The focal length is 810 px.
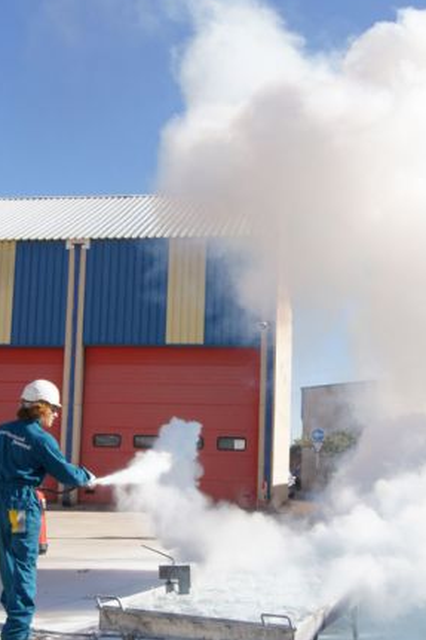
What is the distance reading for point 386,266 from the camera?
844 cm

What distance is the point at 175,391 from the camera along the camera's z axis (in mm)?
19066

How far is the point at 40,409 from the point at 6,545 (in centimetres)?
88

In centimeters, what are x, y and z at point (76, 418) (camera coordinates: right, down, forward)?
(-323, 232, 1901)

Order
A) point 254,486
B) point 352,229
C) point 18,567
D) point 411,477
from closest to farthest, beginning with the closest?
point 18,567
point 411,477
point 352,229
point 254,486

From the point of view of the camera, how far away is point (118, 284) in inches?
766

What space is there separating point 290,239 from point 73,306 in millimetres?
11339

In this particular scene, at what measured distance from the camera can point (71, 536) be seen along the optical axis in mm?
12303

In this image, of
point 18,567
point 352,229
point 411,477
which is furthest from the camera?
point 352,229

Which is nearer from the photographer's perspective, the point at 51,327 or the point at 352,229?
the point at 352,229

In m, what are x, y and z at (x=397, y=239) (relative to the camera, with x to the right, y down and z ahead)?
(1.83, -0.79, 8.23)

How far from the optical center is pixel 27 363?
19677 millimetres

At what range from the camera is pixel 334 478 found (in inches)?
326

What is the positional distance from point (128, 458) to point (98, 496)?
1.17 metres

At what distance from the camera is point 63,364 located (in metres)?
19.5

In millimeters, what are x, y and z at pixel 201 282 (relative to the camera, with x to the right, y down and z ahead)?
(-280, -859, 19054)

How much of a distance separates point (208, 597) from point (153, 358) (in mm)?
14521

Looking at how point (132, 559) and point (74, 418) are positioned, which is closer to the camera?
point (132, 559)

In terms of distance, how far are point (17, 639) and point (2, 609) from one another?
4.44 ft

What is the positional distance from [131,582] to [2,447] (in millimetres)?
3149

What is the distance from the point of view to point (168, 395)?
62.5 feet

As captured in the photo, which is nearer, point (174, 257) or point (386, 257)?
point (386, 257)

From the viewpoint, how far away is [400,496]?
6.05 m
